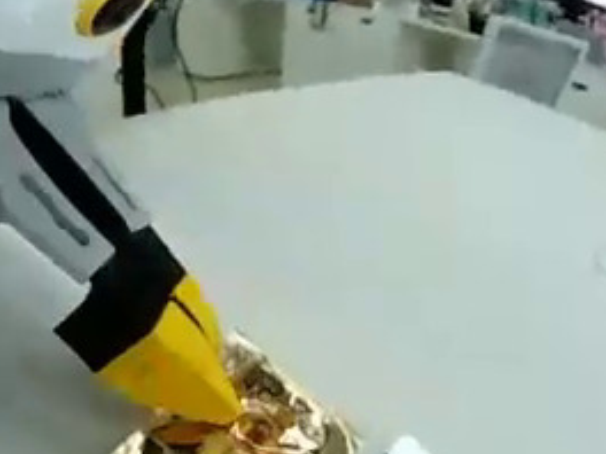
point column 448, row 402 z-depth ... 20 cm.
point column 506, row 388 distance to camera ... 21 cm.
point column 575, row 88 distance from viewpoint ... 184 cm.
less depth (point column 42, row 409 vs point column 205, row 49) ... Point column 42, row 409.
